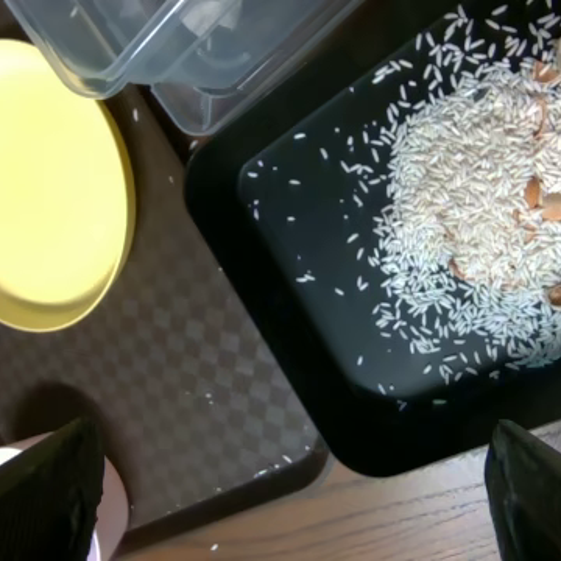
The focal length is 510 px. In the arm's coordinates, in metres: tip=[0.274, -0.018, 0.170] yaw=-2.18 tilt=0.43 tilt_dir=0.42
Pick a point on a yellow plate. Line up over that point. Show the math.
Yellow plate: at (24, 178)
Spot straight below the gripper: (418, 279)
Gap right in the image ≈ -0.264 m
Gap up in the image ≈ 0.048 m
Image right, in the arm's axes = (cos(yaw), sin(yaw)) = (cos(-2.18), sin(-2.18)) = (-0.572, -0.820)
Image up, in the arm's axes = (-sin(yaw), cos(yaw)) = (0.820, -0.572)
Move = gap right × image right + gap up × image up = -0.264 × (-0.572, -0.820) + 0.048 × (0.820, -0.572) = (0.190, 0.189) m
New position = tip + move = (0.274, -0.018) + (0.190, 0.189) = (0.464, 0.171) m
Distance to move = √(0.190² + 0.189²) = 0.268 m
Already lined up (within 0.02 m)? 0.268 ≥ 0.02, so no
